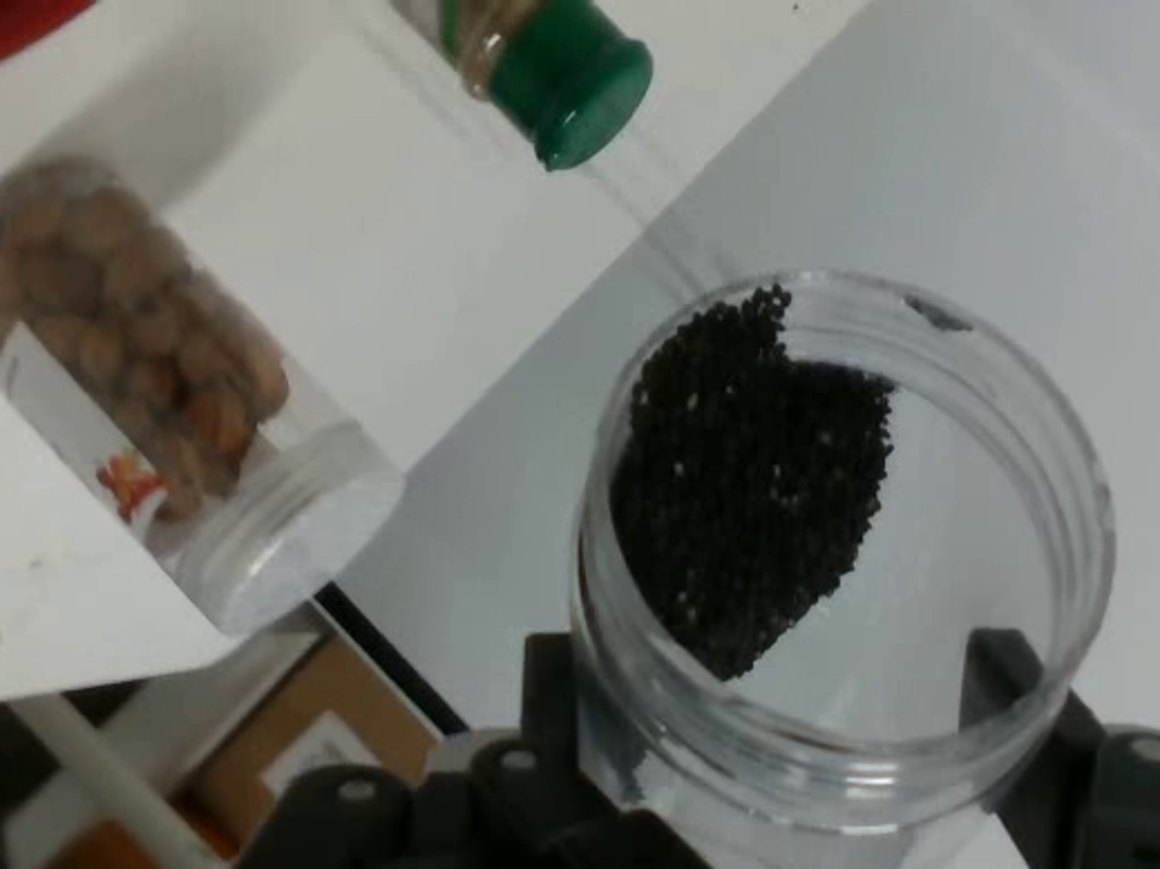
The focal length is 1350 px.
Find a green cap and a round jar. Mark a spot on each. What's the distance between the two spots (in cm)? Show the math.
Green cap: pixel (573, 79), depth ~ 31.1 cm
Round jar: pixel (162, 392), depth ~ 33.9 cm
Gap across the image ~ 12.3 cm
Depth gap = 33.9 - 31.1 = 2.8 cm
Distance = sqrt(gap across the image**2 + depth gap**2) = sqrt(12.3**2 + 2.8**2) = 12.6 cm
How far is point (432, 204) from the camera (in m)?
0.547
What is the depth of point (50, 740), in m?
1.183
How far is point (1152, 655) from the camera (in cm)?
102.4
